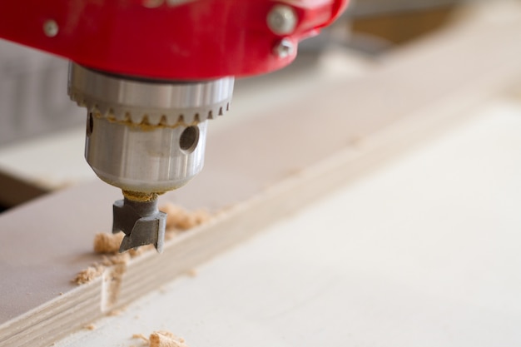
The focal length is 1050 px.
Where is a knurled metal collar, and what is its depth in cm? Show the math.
Location: (148, 97)
Opposite edges: (68, 91), (228, 104)
Size in pixels = sqrt((228 - 68)^2 + (104 - 91)^2) = 161 px
Real size ≈ 5.2 cm
Distance = focal length * real size / size in pixels = 1050 * 5.2 / 161 = 33.9 cm
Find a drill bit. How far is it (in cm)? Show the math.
Location: (139, 220)
Opposite edges: (123, 191), (159, 252)
Size in pixels = sqrt((159 - 123)^2 + (252 - 191)^2) = 71 px
Real size ≈ 2.5 cm
Distance = focal length * real size / size in pixels = 1050 * 2.5 / 71 = 37.0 cm
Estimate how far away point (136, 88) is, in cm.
33.7
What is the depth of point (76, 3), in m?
0.325
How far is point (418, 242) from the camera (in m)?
0.504
